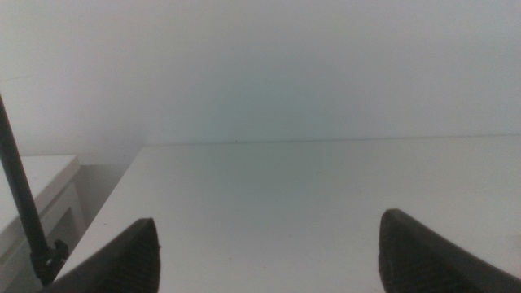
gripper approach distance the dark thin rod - 11.3 inches
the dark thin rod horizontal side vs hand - left
